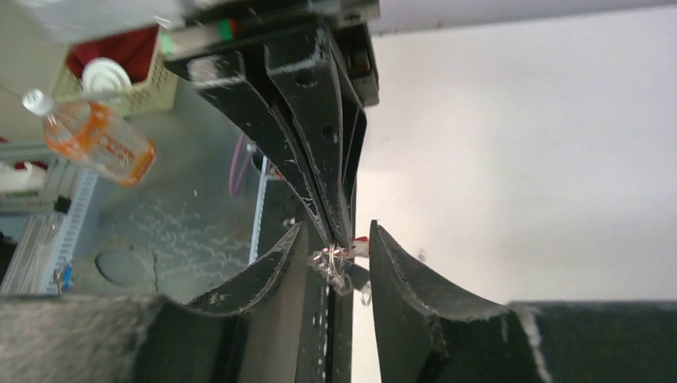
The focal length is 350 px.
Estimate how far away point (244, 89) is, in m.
0.122
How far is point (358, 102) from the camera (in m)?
0.175
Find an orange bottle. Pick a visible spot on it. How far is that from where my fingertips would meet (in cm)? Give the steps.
Where the fingertips would meet: pixel (337, 230), depth ≈ 14.9 cm
Orange bottle: pixel (90, 136), depth ≈ 50.9 cm
Ahead = object depth − fingertip depth = 50.9 − 14.9 = 36.0 cm
Right of the fingertips ≈ -37.3 cm
Down from the fingertips ≈ -10.0 cm
Straight-line distance = √(ahead² + right² + down²) = √(36.0² + (-37.3)² + (-10.0)²) = 52.8 cm
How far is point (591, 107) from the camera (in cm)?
54.1
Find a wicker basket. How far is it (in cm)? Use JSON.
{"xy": [144, 99], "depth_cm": 64.9}
